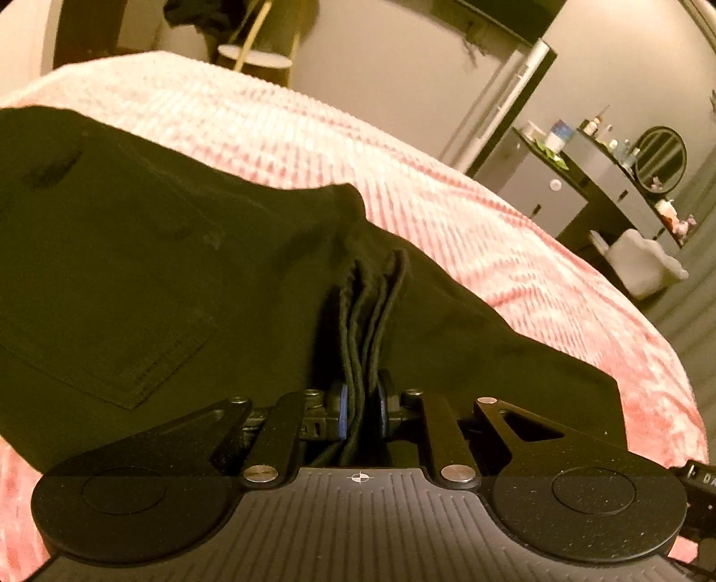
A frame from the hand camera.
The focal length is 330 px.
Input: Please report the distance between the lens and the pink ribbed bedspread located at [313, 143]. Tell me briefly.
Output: That's 37cm.
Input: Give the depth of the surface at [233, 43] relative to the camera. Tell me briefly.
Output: 123cm from the camera.
